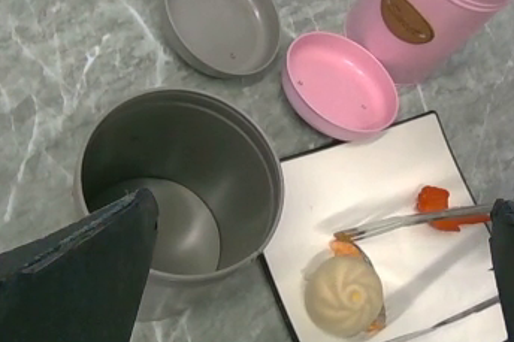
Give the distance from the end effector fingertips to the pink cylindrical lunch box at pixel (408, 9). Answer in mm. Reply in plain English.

The distance separating the pink cylindrical lunch box from the fingertips is 376 mm.

